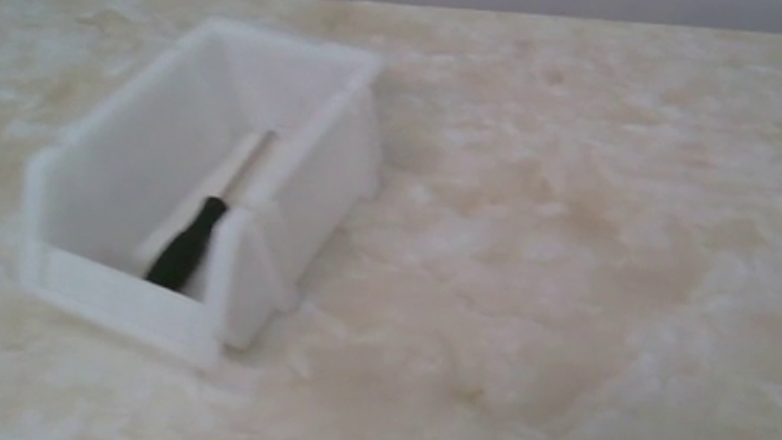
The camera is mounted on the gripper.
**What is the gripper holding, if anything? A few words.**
Nothing that can be seen

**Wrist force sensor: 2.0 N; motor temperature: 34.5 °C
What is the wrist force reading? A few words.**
2.0 N

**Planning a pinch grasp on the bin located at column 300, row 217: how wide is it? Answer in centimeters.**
13.1 cm wide.

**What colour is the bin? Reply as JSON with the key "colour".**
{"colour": "white"}

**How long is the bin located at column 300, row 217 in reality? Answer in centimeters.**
Around 18.5 cm, longest side.

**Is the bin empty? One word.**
No

